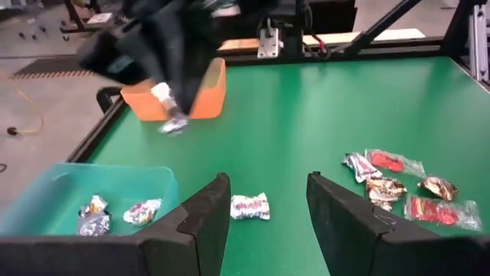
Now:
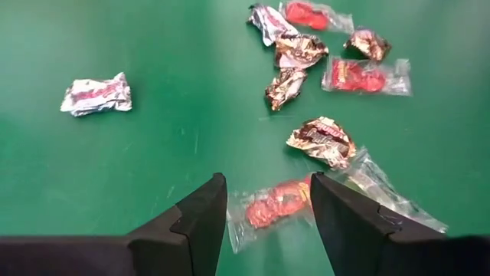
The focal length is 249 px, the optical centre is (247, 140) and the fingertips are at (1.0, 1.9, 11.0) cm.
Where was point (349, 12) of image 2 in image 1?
[418, 160]
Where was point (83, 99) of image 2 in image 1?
[241, 208]
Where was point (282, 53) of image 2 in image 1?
[371, 188]
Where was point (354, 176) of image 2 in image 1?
out of view
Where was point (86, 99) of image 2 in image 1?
[243, 208]
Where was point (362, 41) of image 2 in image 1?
[433, 185]
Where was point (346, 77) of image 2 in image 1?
[423, 210]
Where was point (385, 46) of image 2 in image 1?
[453, 189]
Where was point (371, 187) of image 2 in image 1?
out of view
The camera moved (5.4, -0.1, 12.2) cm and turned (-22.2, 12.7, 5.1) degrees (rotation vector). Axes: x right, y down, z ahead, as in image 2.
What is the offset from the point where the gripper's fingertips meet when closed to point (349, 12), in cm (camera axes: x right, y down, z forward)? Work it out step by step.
In image 1: (418, 160)
Lens distortion: small
Corrected for the turn = (418, 160) rotated by (22.2, -12.7, -5.1) degrees = (350, 52)
Shift in y = 52 - 12 = 40 px
Pixels from centre = 52 - 140 = -88 px
Depth = (focal length × move down - pixels from centre × move ahead) / shift = (249 × (-0.1) - (-88) × 12.2) / 40 = (-24.9 - (-1073.6)) / 40 = 1048.7 / 40 = 26.2 cm
Right of the camera ≈ 10.9 cm
Down from the camera ≈ -13.6 cm
Offset = (right, down, depth) - fingertips = (10.9, -13.6, 26.2) - (1.0, 1.9, 11.0) = (9.9, -15.5, 15.2) cm
Is that point where the fingertips would close? no
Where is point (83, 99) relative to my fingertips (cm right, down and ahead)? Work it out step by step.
In image 1: (241, 208)
Lens distortion: small
Corrected for the turn = (241, 208) rotated by (22.2, -12.7, -5.1) degrees = (187, 113)
Shift in x = 187 - 83 = 104 px
Pixels from centre = 187 - 247 = -60 px
Depth = (focal length × move right - pixels from centre × move ahead) / shift = (249 × 5.4 - (-60) × 12.2) / 104 = (1344.6 - (-732)) / 104 = 2076.6 / 104 = 20.0 cm
Right of the camera = (x - centre x) × depth / focal length = (83 - 247) × 20.0 / 249 = -13.2 cm
Down from the camera = (y - centre y) × depth / focal length = (99 - 140) × 20.0 / 249 = -3.3 cm
Offset = (right, down, depth) - fingertips = (-13.2, -3.3, 20.0) - (1.0, 1.9, 11.0) = (-14.2, -5.2, 9.0) cm
Is that point where the fingertips would close? no
